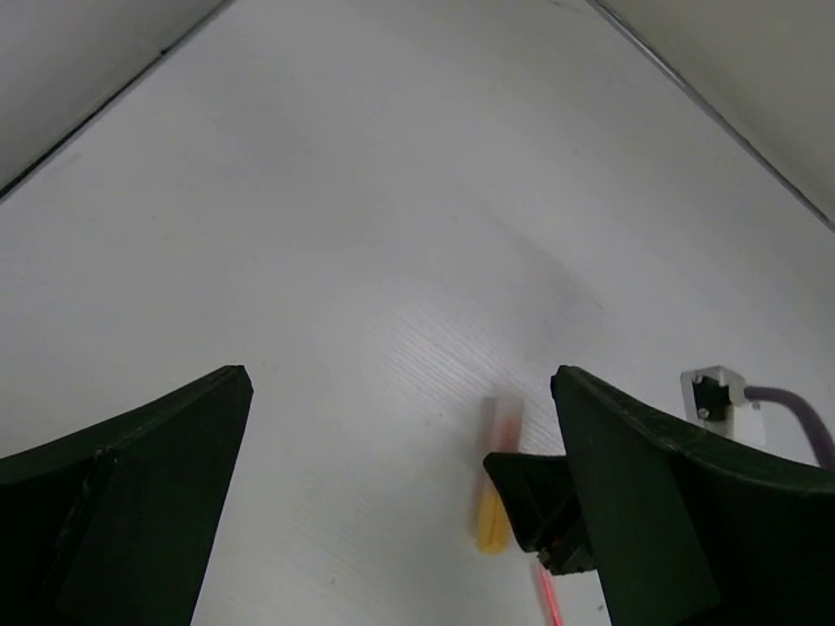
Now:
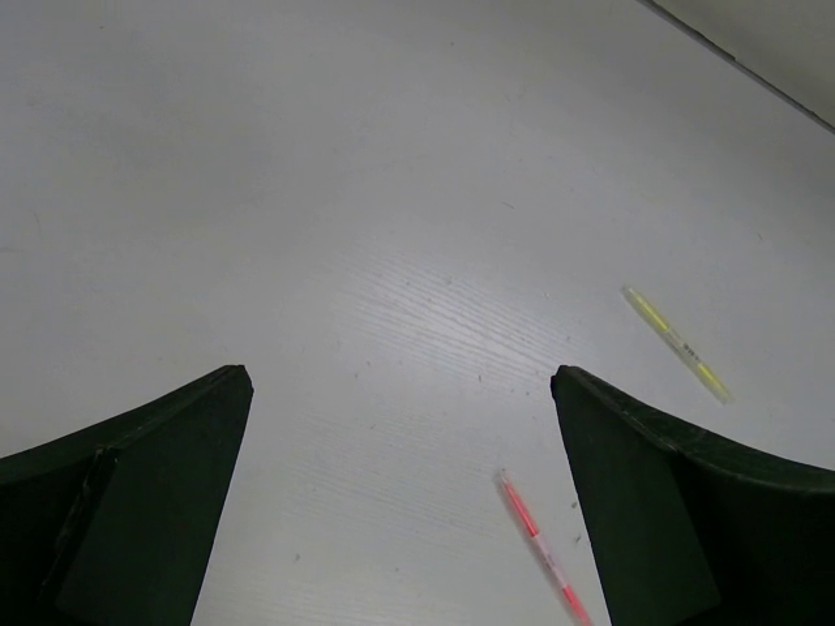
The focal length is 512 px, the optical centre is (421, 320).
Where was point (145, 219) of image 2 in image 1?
[283, 239]
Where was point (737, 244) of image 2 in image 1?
[806, 391]
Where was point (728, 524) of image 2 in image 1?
on the gripper
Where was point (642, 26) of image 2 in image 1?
[747, 171]
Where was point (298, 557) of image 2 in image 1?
[333, 580]
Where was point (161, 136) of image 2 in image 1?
[314, 173]
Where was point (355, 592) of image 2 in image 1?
out of view
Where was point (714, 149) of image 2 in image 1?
[797, 296]
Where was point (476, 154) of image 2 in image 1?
[576, 250]
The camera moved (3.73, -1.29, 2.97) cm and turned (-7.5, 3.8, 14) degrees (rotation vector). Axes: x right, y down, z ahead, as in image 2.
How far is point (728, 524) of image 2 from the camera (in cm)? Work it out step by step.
Match in image 1: it moves with the camera, so can't triangulate
Depth by eye ≈ 6.8 cm
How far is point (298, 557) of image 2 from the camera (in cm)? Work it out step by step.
Match in image 1: (333, 580)
Lens distortion: small
Without the rotation = (333, 580) rotated by (7.5, -3.8, -14) degrees = (359, 520)
Disparity in x = 359 - 298 = 61 px
Pixels from centre = 359 - 421 = -62 px
Depth = (focal length · move right - pixels from centre · move ahead) / disparity = (512 · 3.73 - (-62) · 2.97) / 61 = (1909.76 - (-184.14)) / 61 = 2093.9 / 61 = 34.3 cm
